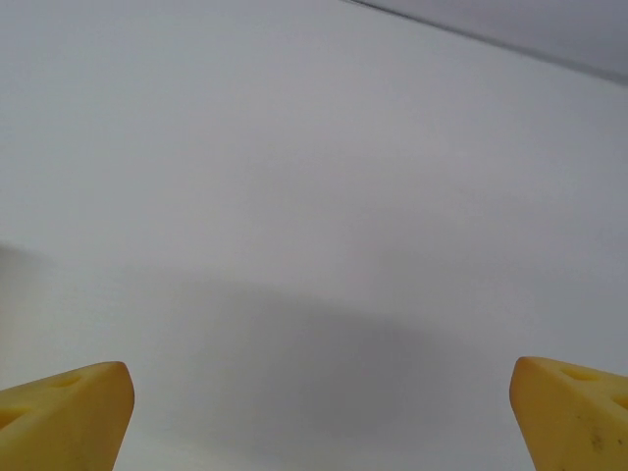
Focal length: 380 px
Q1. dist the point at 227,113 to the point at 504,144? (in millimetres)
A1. 230

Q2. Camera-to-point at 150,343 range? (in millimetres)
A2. 189

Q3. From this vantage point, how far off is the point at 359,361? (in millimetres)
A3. 203

